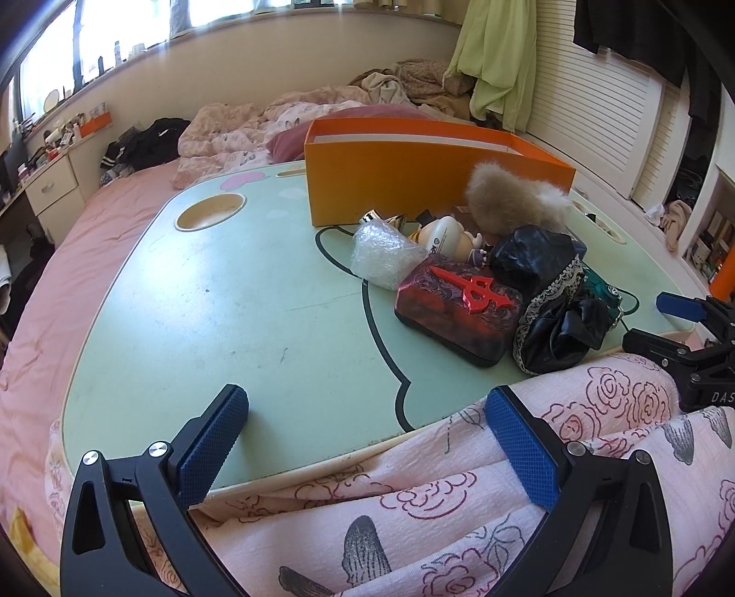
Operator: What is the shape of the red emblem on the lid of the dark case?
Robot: The red emblem is shaped like a sword or an ornate cross.
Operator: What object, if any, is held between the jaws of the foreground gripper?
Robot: Nothing is held.
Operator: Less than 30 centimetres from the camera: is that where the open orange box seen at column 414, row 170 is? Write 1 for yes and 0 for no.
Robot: 1
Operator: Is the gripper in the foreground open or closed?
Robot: It is open.
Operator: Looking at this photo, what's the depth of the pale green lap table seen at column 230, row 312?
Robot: about 15.1 centimetres
